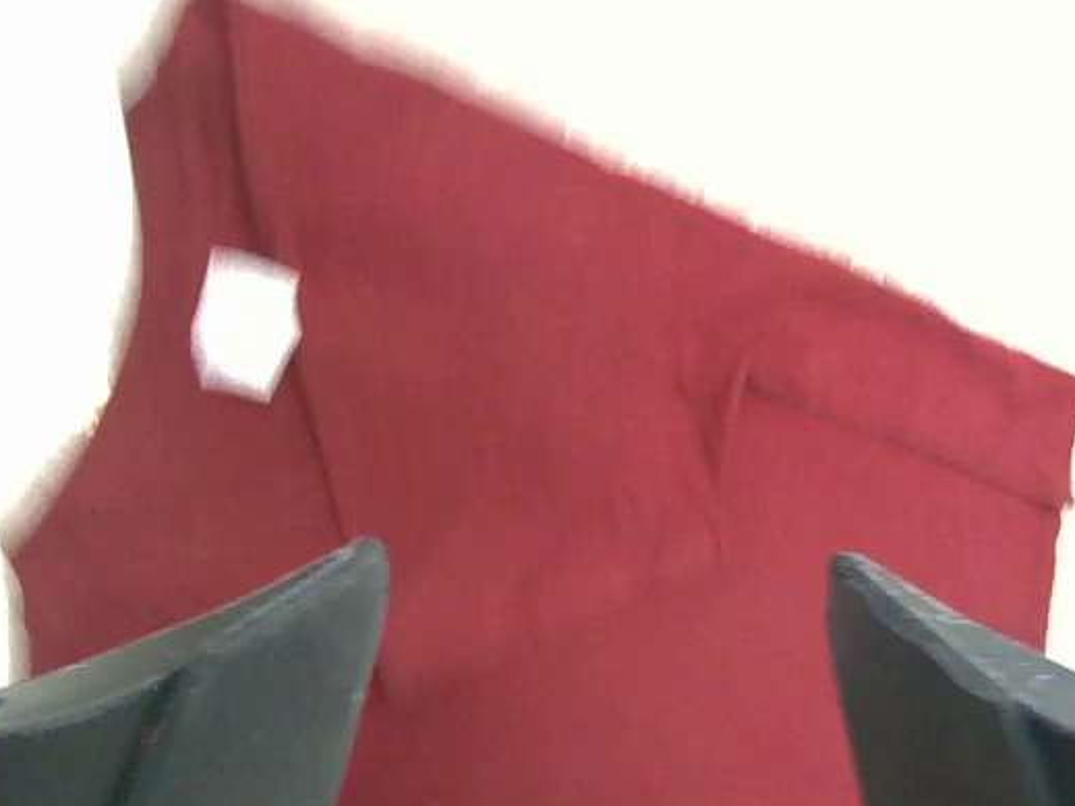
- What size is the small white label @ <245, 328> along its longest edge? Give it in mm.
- About 50 mm.
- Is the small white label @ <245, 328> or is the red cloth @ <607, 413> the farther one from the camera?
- The red cloth.
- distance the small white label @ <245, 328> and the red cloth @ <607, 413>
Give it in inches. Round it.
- About 6 in.
